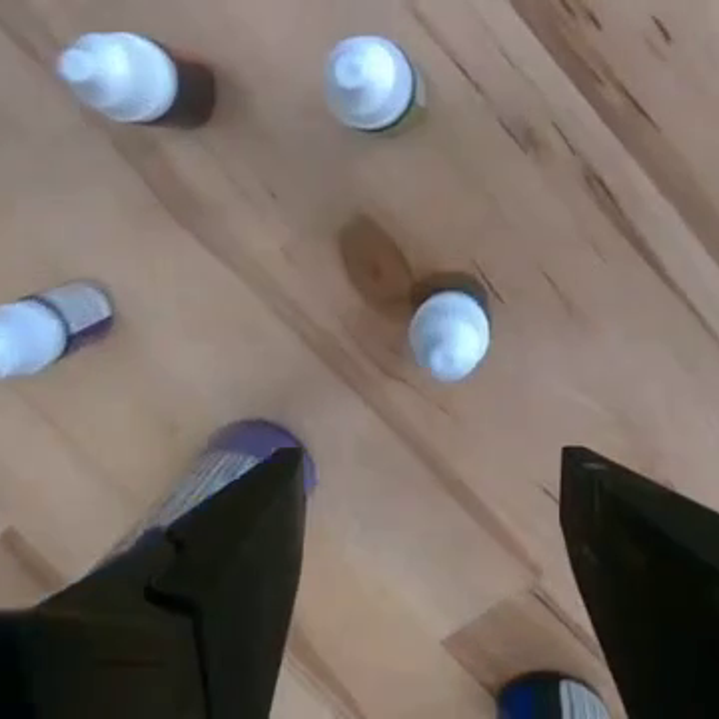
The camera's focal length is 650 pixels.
> Required end-effector translation to the tiny white-capped bottle at [32, 330]?
Left 9.4 cm, up 0.8 cm, forward 5.3 cm
